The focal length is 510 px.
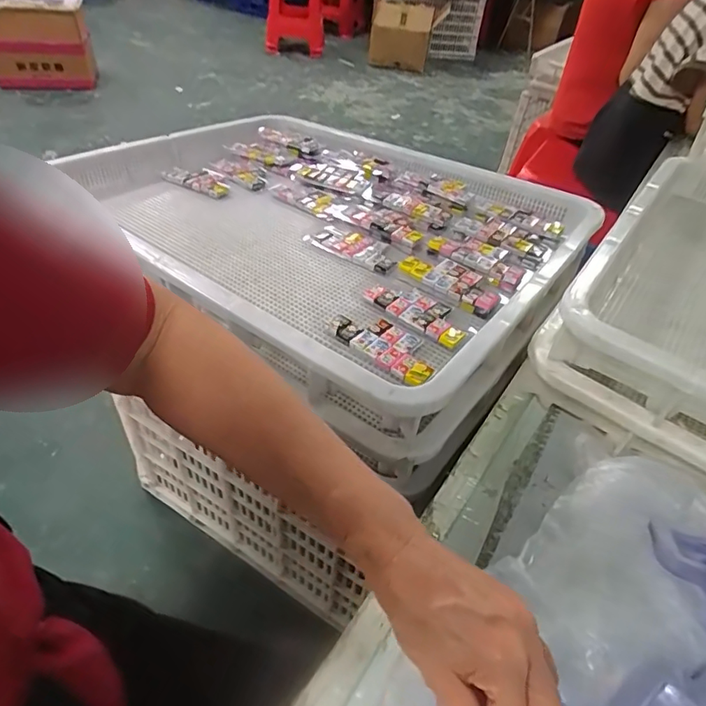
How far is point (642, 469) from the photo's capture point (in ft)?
1.341

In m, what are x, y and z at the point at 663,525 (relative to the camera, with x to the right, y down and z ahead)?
(0.240, 0.133, 0.392)

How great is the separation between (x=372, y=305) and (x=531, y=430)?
0.675 ft

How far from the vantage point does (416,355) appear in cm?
49.0

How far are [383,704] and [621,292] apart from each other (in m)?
0.450

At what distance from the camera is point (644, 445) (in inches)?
18.39

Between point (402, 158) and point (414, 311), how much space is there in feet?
1.267

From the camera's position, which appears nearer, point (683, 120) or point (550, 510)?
point (550, 510)

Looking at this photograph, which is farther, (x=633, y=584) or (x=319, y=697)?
(x=633, y=584)

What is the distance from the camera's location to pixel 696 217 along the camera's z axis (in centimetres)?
68.1

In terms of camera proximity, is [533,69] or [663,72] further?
[533,69]

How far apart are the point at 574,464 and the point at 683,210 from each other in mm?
466

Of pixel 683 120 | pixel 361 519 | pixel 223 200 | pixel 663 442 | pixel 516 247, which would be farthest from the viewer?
pixel 683 120

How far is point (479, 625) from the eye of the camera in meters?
0.252

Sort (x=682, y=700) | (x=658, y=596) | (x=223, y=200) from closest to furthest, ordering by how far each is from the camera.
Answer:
(x=682, y=700), (x=658, y=596), (x=223, y=200)

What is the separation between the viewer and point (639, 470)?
40.9 cm

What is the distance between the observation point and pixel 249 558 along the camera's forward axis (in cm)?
106.5

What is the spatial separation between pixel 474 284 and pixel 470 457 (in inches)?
7.84

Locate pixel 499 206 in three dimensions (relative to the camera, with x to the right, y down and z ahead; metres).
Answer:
(0.204, -0.204, 0.705)

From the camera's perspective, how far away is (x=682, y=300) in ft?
1.749

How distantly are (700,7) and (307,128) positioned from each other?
836mm

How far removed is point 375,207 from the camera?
28.16 inches

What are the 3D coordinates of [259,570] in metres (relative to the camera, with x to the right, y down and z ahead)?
(-0.196, 0.457, 1.063)
